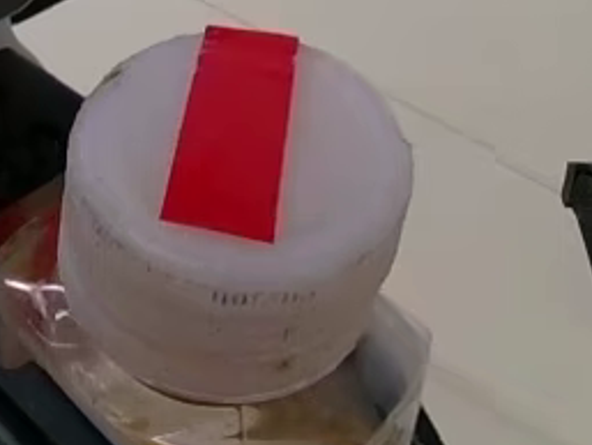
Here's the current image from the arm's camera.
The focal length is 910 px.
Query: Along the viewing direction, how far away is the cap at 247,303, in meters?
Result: About 0.094 meters.
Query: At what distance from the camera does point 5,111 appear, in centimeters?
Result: Depth: 15.9 centimeters.
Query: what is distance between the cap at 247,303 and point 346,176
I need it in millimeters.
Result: About 18 millimeters, straight-line.
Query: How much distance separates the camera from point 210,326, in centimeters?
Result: I'd estimate 9.7 centimeters.
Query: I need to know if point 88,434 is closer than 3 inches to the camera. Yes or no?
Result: No
